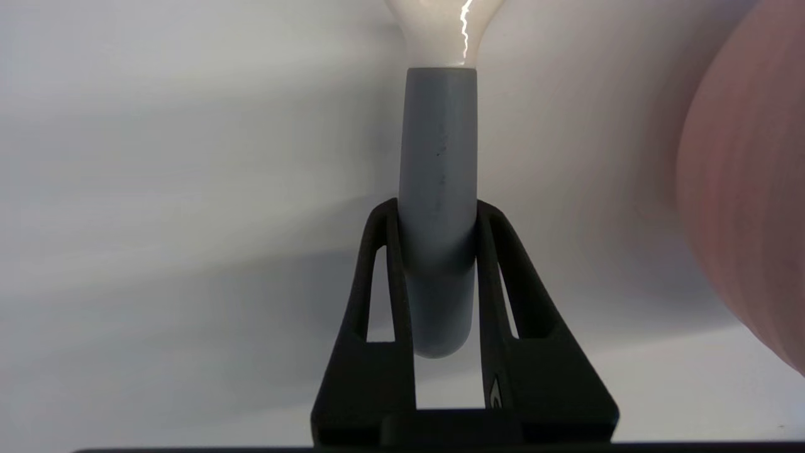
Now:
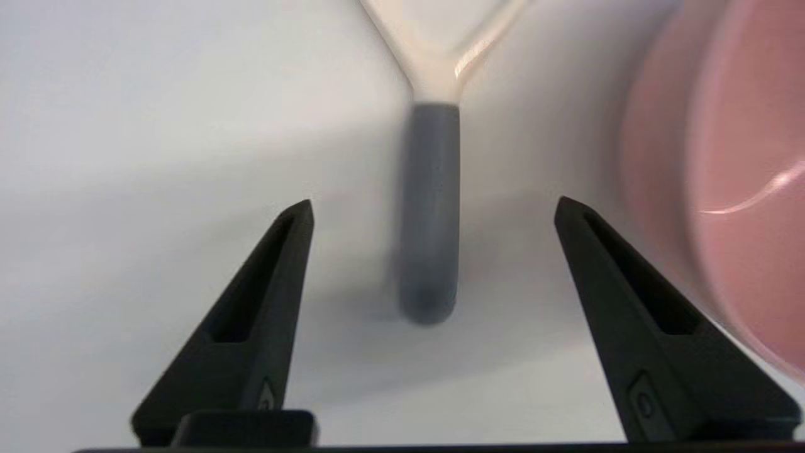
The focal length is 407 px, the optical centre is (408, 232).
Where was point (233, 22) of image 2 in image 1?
out of view
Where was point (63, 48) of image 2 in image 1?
out of view
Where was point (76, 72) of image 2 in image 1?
out of view
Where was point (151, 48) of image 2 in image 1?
out of view
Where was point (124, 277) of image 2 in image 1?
[42, 246]
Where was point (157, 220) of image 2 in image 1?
[88, 177]
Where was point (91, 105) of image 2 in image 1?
out of view
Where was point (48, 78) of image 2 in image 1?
out of view
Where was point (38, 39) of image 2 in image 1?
out of view
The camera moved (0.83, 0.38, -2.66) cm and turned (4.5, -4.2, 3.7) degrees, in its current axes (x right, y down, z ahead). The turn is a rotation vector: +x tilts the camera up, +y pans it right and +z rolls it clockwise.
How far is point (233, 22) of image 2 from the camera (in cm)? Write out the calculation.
Same point in image 1: out of view, so can't triangulate
Depth ~ 15.0 cm
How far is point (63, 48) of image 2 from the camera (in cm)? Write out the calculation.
Same point in image 1: out of view, so can't triangulate
Depth ~ 14.5 cm
